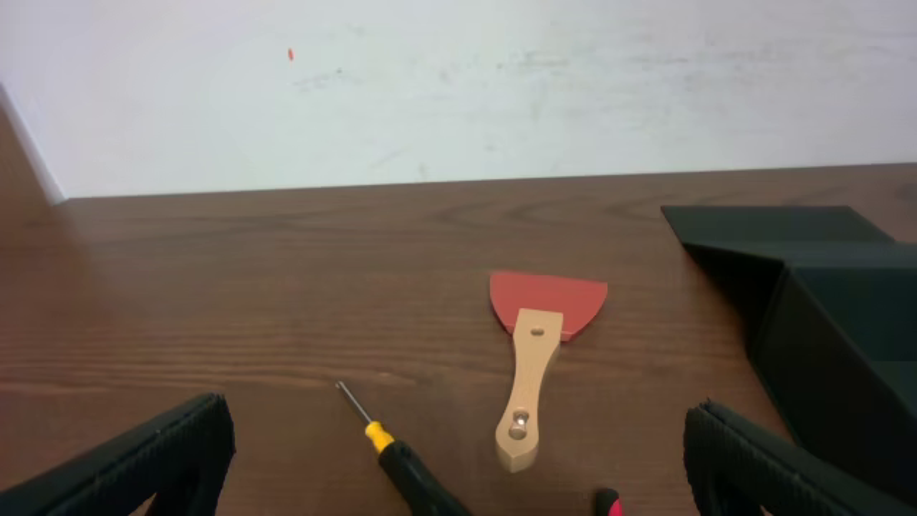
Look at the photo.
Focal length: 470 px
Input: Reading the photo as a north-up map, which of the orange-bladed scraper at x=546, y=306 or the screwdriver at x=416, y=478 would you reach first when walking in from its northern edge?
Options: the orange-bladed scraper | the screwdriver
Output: the orange-bladed scraper
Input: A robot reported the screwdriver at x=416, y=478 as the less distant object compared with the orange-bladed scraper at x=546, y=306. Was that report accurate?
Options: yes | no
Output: yes
